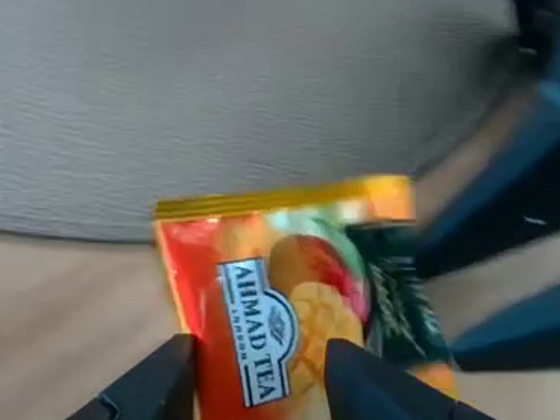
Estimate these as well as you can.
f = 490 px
tell me up or down in the wrist image to point at the orange tea sachet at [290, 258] -> Shift up.
Checking: how far is the orange tea sachet from my camera right now, in centimeters? -> 11.8 cm or so.
sideways move needed to align with the orange tea sachet, in centimeters? -> Probably 0.6 cm right.
